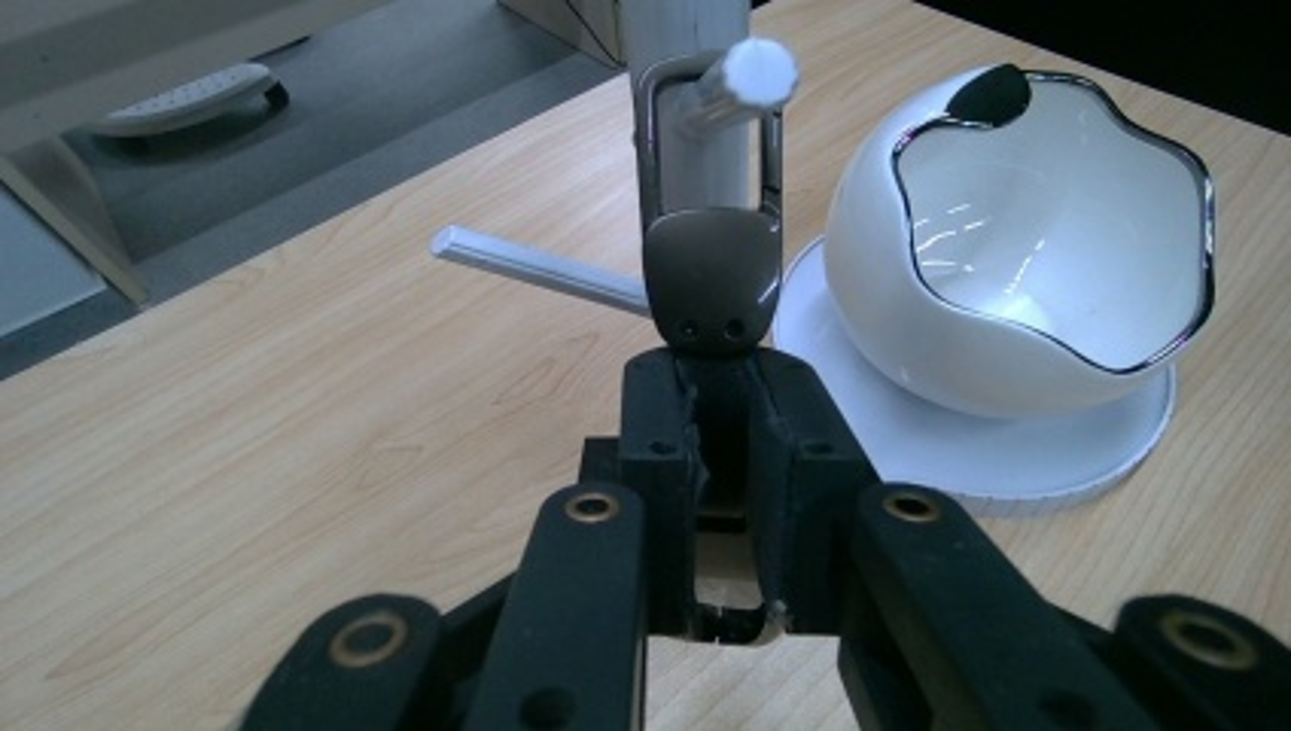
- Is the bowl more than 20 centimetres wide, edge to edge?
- no
